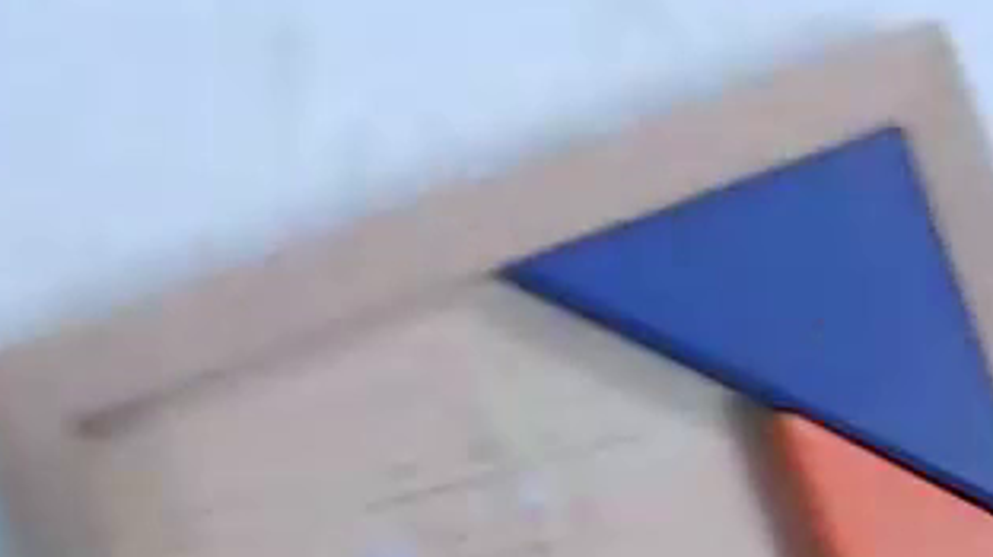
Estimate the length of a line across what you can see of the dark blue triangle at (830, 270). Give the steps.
True size ≈ 3.5 cm
Edge pixels: (768, 406), (895, 132)
Apparent size = √((895 − 768)² + (406 − 132)²) = 302 px
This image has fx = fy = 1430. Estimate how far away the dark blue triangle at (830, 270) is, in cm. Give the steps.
Distance = focal length × true size ÷ apparent size = 1430 × 3.5 ÷ 302 = 16.6 cm
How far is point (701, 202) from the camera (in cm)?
16.5
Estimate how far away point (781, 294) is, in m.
0.165
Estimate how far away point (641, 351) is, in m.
0.168
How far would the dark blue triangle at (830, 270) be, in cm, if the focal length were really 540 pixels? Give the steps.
Distance = focal length × true size ÷ apparent size = 540 × 3.5 ÷ 302 = 6.3 cm
